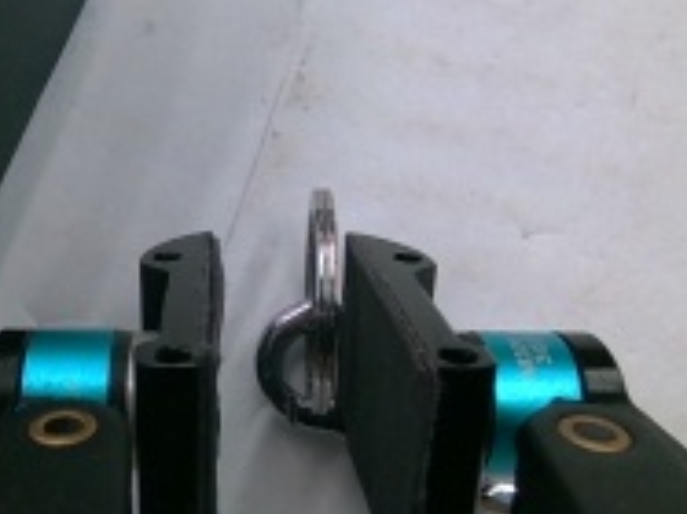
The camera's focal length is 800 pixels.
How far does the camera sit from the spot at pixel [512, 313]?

12.7 centimetres

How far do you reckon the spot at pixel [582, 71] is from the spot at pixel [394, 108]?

3.0 centimetres

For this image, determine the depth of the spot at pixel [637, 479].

6.8 centimetres

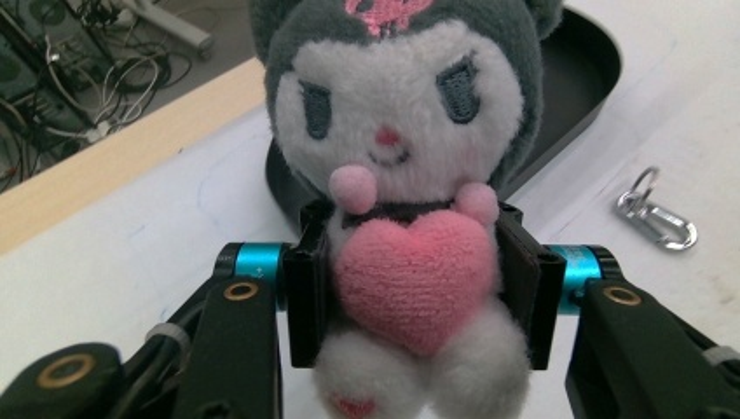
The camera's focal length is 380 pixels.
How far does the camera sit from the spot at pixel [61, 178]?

31.8 centimetres

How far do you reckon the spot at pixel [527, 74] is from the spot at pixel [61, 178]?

38.3 centimetres

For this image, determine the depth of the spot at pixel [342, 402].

6.9 centimetres

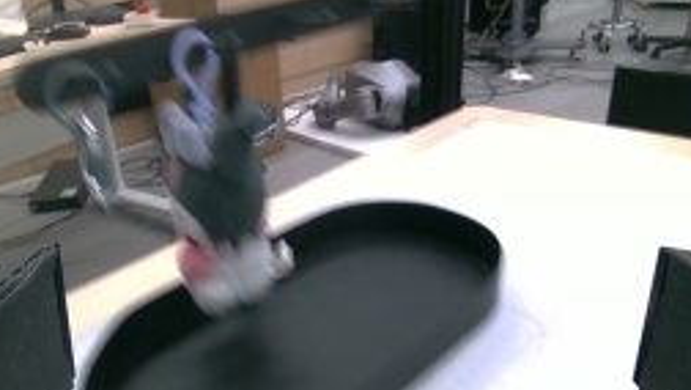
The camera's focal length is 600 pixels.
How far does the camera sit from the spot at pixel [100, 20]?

167.9 centimetres

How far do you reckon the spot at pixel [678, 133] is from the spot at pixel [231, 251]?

205.0 centimetres

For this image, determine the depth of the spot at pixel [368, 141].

244.2 centimetres

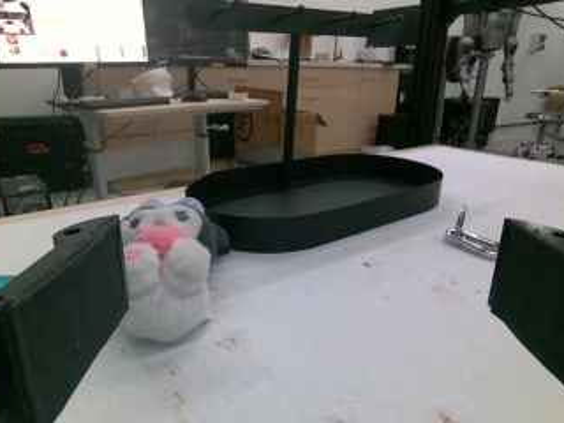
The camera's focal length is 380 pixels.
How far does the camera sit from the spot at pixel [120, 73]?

211.8 centimetres

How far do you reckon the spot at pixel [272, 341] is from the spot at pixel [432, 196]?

26.5 centimetres

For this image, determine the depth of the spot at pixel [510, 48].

374.8 centimetres

